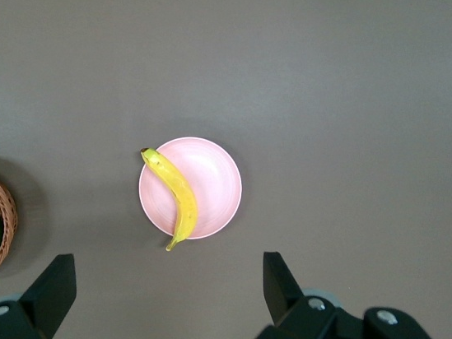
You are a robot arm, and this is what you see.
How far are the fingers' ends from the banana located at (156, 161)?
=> 425 millimeters
